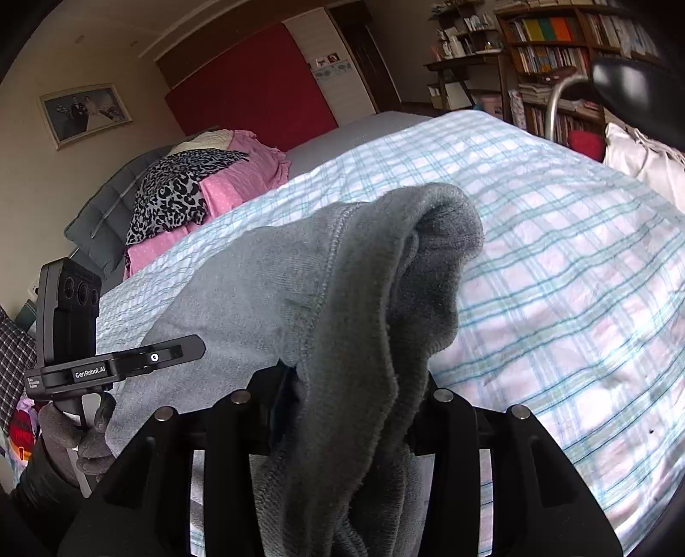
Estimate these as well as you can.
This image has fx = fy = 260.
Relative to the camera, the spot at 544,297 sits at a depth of 13.1 cm.
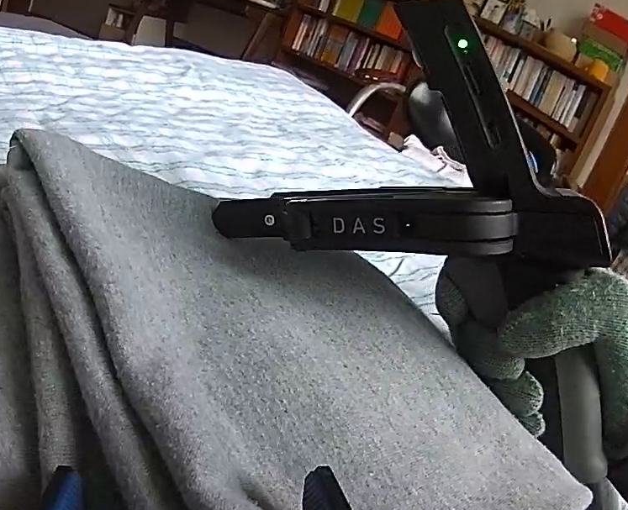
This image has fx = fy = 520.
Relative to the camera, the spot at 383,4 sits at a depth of 243.3 cm.
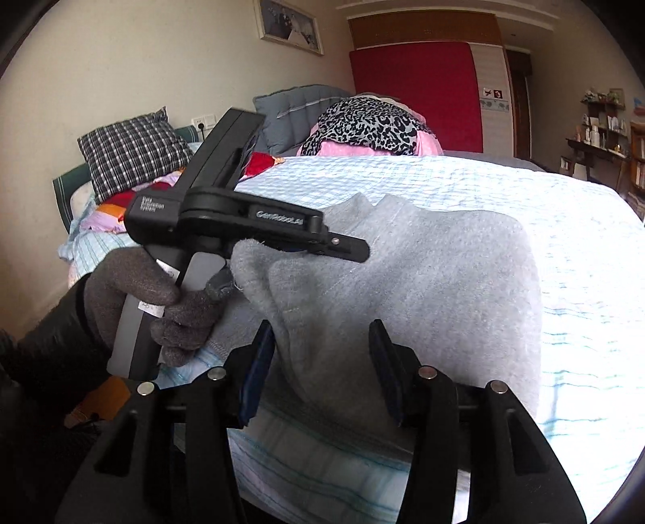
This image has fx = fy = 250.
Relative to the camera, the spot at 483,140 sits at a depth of 264.3 cm.
